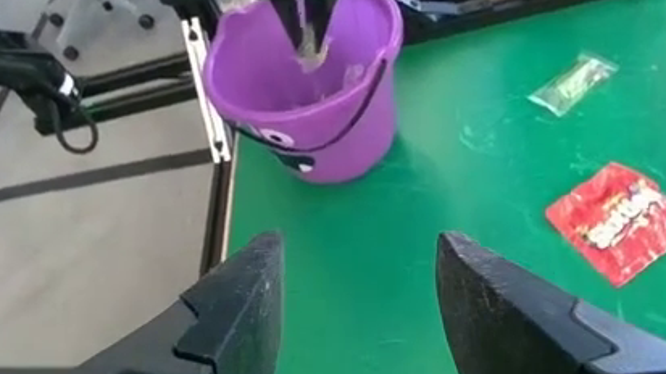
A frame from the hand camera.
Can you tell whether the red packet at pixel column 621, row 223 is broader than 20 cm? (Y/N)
N
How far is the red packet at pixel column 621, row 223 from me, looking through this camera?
roughly 38.5 cm
